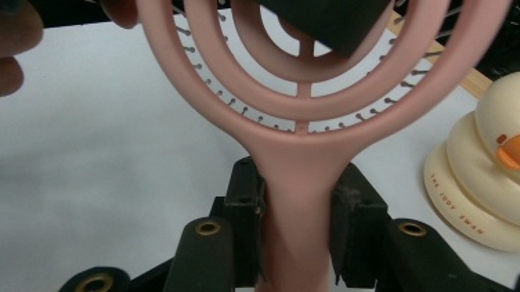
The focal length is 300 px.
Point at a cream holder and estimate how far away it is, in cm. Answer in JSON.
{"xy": [490, 177], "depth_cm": 19.1}
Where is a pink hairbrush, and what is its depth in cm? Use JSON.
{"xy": [302, 157], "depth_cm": 7.2}
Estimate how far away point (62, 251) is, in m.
0.186
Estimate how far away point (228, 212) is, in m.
0.073
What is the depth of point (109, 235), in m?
0.195
